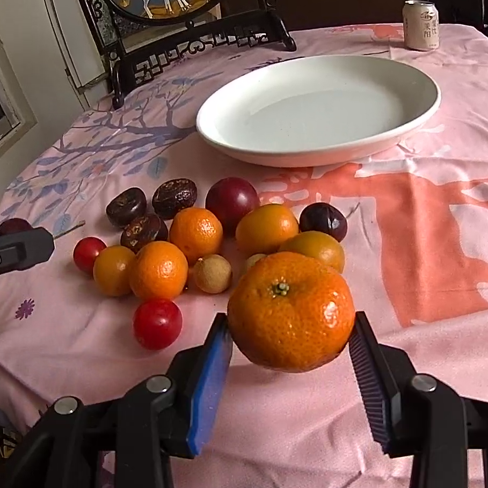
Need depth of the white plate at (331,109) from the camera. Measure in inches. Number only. 13.4
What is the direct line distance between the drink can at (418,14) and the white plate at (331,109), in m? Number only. 0.307
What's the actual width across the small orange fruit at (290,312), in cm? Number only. 4.1
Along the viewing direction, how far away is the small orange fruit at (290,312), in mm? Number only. 99
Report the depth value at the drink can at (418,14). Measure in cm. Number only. 43.5
